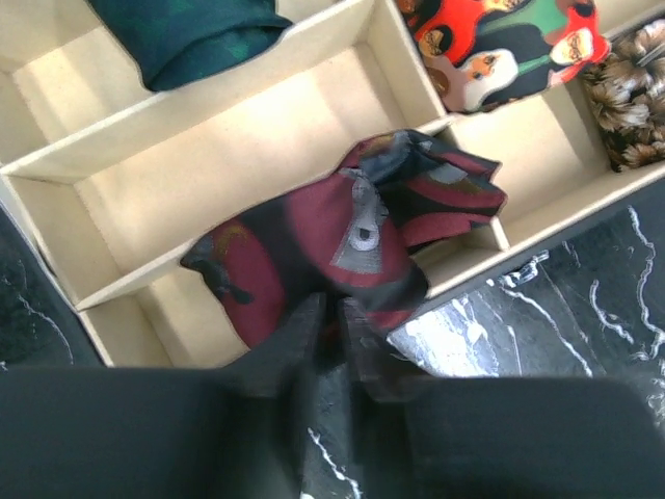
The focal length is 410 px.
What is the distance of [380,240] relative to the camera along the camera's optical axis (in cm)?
13.6

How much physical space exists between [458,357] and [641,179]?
0.382 ft

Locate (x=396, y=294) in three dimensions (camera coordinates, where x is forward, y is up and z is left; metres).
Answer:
(0.138, -0.014, -0.021)

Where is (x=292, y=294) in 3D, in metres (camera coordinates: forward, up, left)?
(0.133, -0.014, 0.014)

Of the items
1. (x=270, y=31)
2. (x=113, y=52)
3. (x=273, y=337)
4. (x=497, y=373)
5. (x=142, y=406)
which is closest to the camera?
(x=142, y=406)

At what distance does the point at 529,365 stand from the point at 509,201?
0.294ft

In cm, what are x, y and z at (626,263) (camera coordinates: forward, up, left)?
(21.8, -0.6, -15.9)

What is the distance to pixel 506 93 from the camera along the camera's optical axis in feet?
0.453

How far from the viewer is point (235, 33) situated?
137 millimetres

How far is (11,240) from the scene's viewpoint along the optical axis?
0.197m

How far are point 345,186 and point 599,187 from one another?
0.426 ft

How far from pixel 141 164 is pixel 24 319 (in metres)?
0.097

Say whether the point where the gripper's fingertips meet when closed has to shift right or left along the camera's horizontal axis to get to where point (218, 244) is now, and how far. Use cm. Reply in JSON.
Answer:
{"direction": "left", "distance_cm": 3.7}

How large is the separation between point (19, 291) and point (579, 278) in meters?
0.289

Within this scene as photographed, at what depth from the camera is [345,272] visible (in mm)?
132

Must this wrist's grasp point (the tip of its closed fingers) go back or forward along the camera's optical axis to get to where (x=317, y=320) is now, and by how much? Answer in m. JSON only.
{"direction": "back", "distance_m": 0.032}

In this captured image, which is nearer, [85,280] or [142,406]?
[142,406]

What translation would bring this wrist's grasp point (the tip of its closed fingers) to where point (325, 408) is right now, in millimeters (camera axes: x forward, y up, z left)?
(63, -62, 2)

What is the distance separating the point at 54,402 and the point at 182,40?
131 millimetres

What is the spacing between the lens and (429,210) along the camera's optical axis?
0.150 metres

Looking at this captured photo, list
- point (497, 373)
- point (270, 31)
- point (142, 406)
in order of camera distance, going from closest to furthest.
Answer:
point (142, 406) → point (270, 31) → point (497, 373)

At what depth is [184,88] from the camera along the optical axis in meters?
0.154

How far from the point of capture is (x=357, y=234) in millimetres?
133

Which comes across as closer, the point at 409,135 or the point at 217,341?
the point at 409,135

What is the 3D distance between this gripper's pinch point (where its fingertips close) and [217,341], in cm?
8.4

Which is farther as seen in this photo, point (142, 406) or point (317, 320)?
point (317, 320)

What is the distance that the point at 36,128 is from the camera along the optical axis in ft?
0.617
